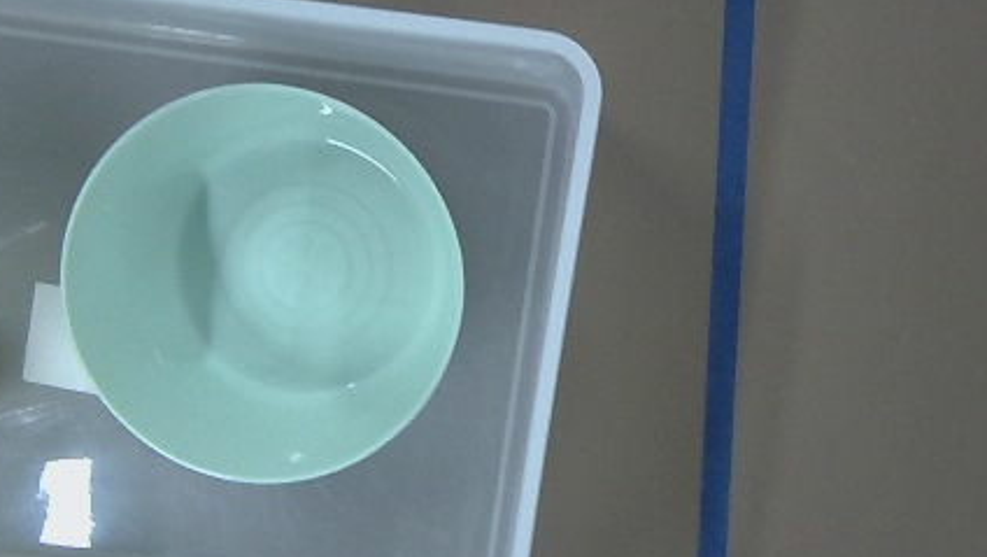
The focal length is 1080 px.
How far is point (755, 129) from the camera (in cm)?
35.3
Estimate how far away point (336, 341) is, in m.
0.361
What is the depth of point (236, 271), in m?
0.359
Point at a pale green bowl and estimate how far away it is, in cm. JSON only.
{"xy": [264, 266], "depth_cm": 35.8}
